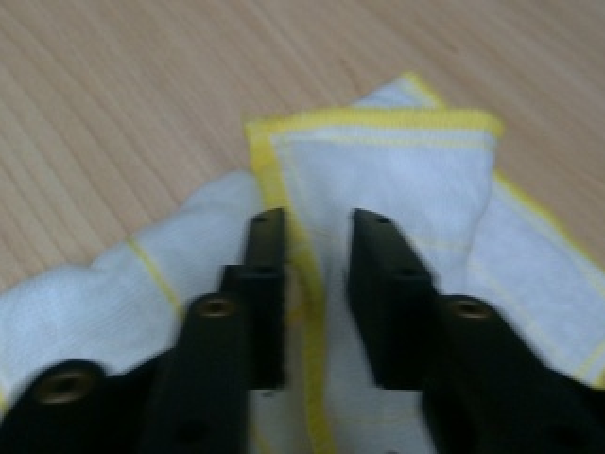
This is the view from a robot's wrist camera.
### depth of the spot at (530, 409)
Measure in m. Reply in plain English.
That's 0.050 m.

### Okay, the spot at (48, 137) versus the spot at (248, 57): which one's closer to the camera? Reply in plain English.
The spot at (48, 137) is closer to the camera.

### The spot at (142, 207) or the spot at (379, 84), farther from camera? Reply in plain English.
The spot at (379, 84), by depth.

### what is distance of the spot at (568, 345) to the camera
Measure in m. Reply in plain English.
Roughly 0.143 m.

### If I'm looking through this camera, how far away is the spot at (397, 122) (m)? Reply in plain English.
Estimated at 0.133 m.

